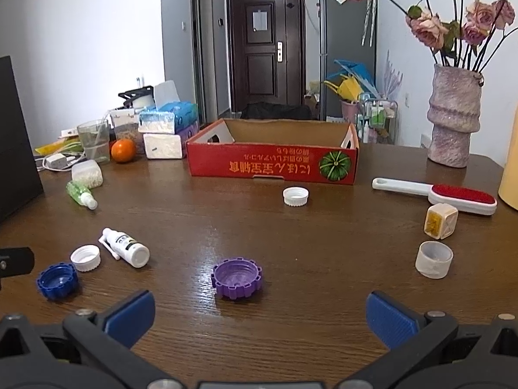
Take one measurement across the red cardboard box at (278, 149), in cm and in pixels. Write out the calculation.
Physical span: about 32.0 cm
Endpoints: (187, 144), (357, 154)
Apparent span = sqrt((357 - 187)^2 + (154 - 144)^2) = 170 px
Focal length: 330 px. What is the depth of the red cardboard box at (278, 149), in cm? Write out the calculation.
Distance from the camera = focal length * physical span / apparent span = 330 * 32.0 / 170 = 62.1 cm
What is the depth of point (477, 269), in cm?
35.2
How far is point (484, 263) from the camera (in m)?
0.359
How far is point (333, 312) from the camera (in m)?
0.312
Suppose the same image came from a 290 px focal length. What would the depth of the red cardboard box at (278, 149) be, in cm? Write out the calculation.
Distance from the camera = focal length * physical span / apparent span = 290 * 32.0 / 170 = 54.6 cm
